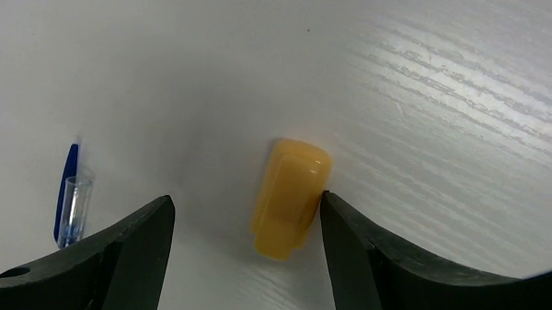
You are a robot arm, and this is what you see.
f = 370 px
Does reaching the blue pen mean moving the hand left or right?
left

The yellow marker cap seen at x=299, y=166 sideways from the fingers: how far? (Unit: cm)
right 2.1 cm

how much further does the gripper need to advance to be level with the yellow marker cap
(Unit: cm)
0.6 cm

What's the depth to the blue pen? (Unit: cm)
16.4 cm

